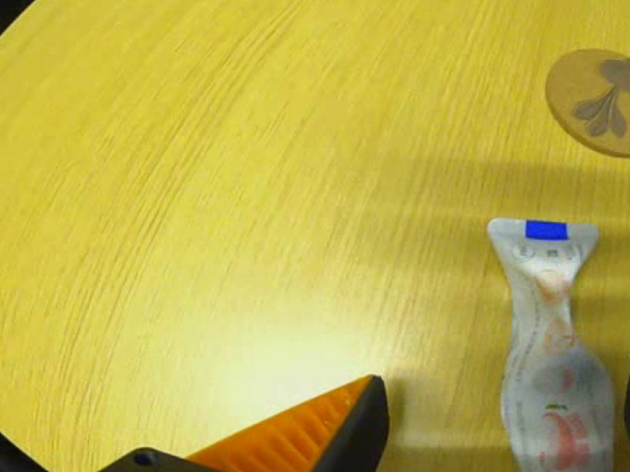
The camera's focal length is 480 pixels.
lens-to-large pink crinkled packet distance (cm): No large pink crinkled packet in view
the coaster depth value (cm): 19.8
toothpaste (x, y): (553, 373)
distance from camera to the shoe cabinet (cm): Shoe cabinet not found
